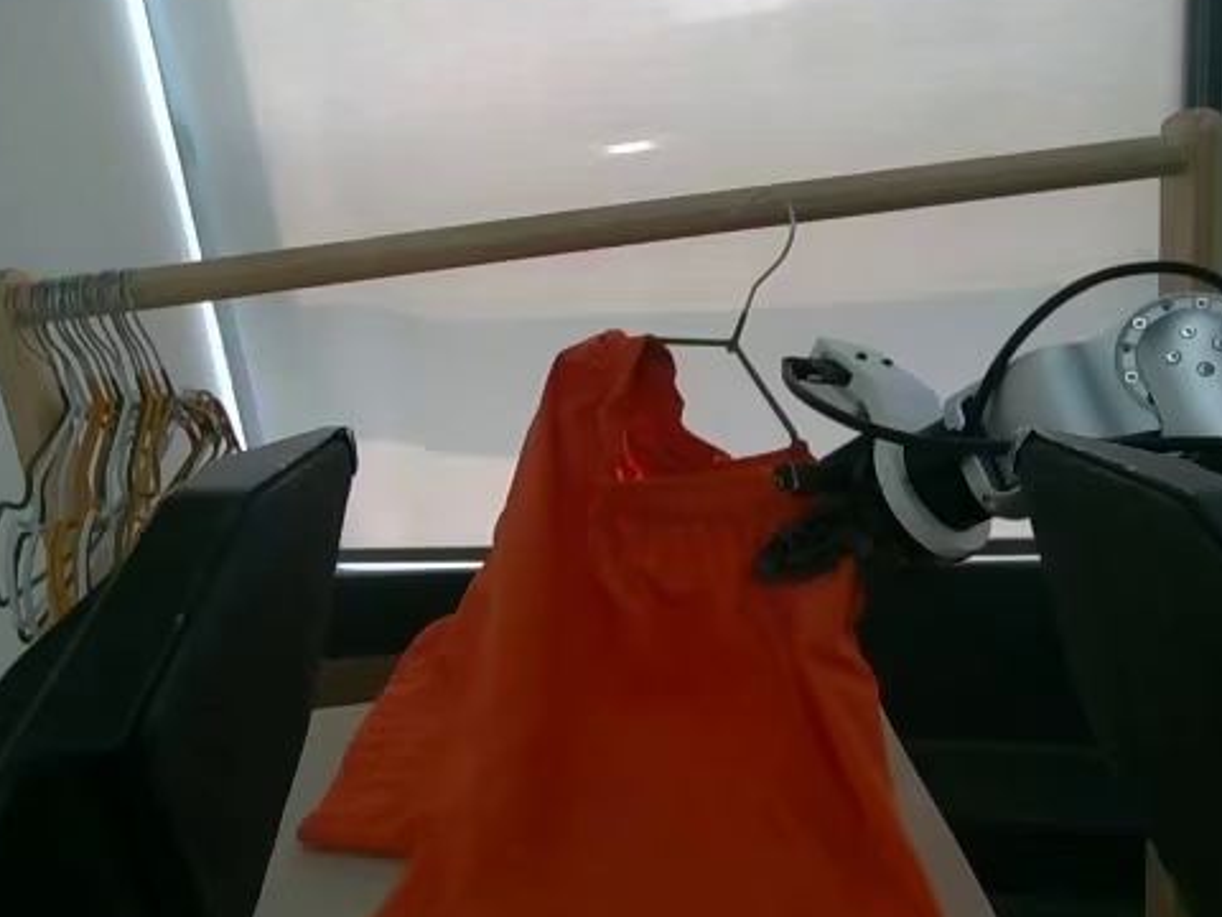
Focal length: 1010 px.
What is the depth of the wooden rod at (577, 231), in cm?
65.2
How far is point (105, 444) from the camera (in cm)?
70.6
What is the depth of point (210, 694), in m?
0.067
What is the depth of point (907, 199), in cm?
61.7
